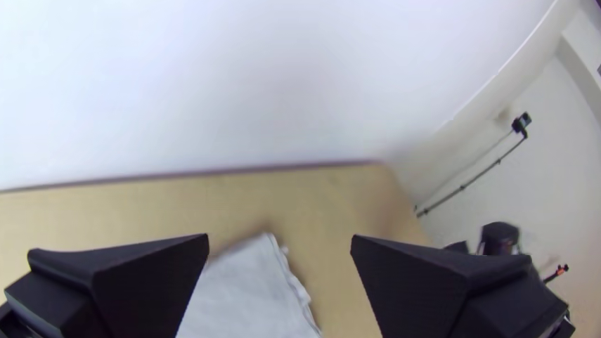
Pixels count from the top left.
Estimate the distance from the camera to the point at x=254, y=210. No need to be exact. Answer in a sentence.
Its depth is about 46 cm.
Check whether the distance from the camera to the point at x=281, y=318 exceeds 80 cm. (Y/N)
N.
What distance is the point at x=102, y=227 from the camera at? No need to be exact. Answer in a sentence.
Its depth is about 28 cm.
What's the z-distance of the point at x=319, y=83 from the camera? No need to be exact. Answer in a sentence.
It's about 38 cm away.
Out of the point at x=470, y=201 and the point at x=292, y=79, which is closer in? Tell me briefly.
Closer: the point at x=292, y=79
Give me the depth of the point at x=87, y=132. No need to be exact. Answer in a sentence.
Its depth is about 23 cm.
